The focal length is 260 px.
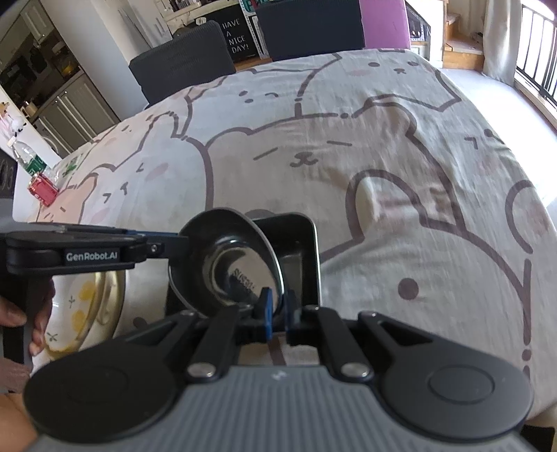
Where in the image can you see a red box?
[42,190]

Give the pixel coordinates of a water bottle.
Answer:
[30,162]

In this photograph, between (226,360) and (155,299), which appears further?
(155,299)

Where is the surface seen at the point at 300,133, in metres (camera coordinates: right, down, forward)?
(0.032, -0.149, 0.356)

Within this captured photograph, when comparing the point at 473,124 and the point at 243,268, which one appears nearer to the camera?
the point at 243,268

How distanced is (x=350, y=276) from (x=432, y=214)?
11.6 cm

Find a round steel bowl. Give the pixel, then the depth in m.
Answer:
[223,264], 0.205 m

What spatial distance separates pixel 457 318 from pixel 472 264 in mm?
59

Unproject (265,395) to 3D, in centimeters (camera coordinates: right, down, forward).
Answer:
(-0.3, 3.5, 5.0)

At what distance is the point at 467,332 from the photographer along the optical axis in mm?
179

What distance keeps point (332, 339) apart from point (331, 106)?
39.3 cm

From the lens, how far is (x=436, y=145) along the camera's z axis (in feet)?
0.937

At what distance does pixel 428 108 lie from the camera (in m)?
0.325

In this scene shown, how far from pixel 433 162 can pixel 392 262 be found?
15.1 cm

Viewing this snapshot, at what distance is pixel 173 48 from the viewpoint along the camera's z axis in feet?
2.365

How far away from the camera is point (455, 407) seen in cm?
3.7

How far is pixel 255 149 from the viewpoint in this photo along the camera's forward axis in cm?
36.3

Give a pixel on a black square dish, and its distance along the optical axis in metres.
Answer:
[299, 250], 0.223 metres

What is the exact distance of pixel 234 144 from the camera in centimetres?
38.2

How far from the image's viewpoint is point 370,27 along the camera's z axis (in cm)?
125.0

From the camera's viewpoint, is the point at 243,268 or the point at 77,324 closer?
the point at 243,268
